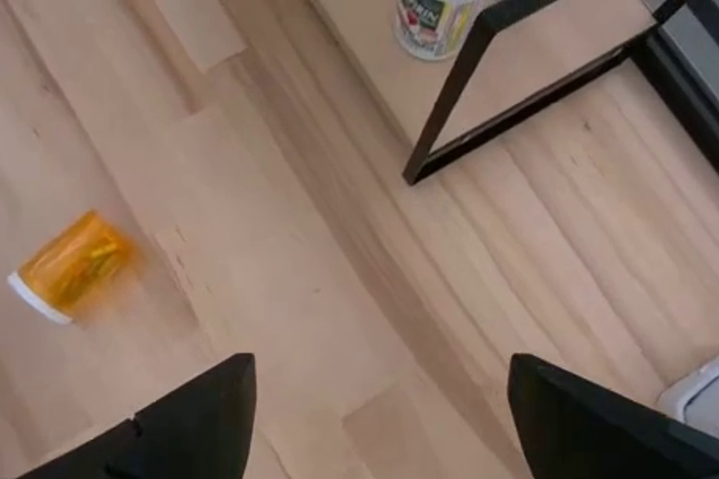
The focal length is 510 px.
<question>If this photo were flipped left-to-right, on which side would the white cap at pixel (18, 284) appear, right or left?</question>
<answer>right</answer>
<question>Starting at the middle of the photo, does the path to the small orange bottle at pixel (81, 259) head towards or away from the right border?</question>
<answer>away from</answer>
